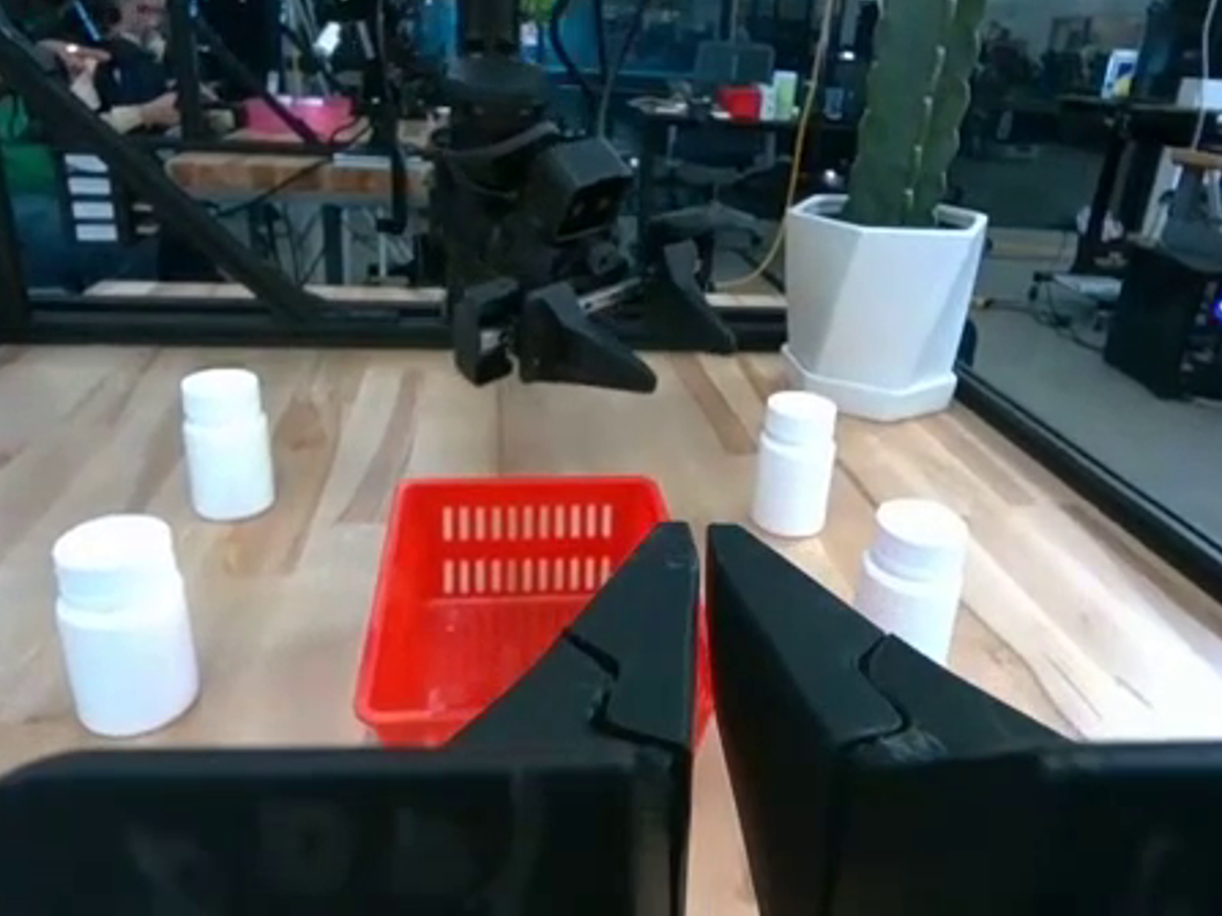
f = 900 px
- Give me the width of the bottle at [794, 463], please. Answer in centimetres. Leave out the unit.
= 3.8
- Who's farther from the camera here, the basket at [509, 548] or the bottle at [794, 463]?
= bottle
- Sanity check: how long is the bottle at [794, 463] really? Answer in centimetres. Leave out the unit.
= 7.6
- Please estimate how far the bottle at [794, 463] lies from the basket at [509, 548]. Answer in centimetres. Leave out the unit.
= 15.5
